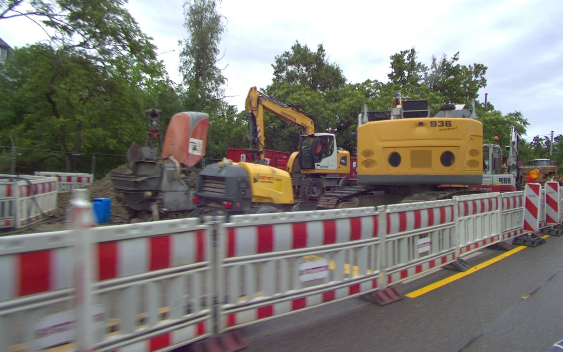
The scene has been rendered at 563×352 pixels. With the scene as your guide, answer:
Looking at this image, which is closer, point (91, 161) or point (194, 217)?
point (194, 217)

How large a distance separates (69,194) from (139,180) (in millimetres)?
6959

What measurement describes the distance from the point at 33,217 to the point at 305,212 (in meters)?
6.76

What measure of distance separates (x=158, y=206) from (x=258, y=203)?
2.57 m

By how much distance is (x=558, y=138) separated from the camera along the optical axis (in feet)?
189

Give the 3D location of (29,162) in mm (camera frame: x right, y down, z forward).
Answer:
(-13064, -699, 18416)

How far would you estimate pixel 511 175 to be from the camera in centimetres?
1272

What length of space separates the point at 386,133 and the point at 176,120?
217 inches

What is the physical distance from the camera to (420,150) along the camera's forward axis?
27.3 ft

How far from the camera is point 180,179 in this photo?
9.04m

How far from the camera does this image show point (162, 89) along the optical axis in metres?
22.2

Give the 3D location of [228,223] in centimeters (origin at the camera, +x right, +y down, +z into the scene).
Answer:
(-107, 92, 728)

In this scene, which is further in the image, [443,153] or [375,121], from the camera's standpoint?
[375,121]

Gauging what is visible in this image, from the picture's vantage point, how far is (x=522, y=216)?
8.05 metres

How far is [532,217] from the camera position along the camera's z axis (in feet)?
25.7

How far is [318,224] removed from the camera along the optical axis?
10.2 metres

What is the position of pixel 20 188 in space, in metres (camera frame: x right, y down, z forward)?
(-5.65, 0.25, 7.67)

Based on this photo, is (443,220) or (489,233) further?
(489,233)

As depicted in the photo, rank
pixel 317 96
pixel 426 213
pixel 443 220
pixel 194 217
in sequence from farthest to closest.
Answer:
pixel 317 96, pixel 194 217, pixel 443 220, pixel 426 213

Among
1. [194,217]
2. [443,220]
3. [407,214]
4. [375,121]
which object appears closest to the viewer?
[407,214]

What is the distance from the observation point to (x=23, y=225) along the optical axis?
7.75 meters

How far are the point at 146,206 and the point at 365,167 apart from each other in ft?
18.1

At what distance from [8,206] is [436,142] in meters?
9.64
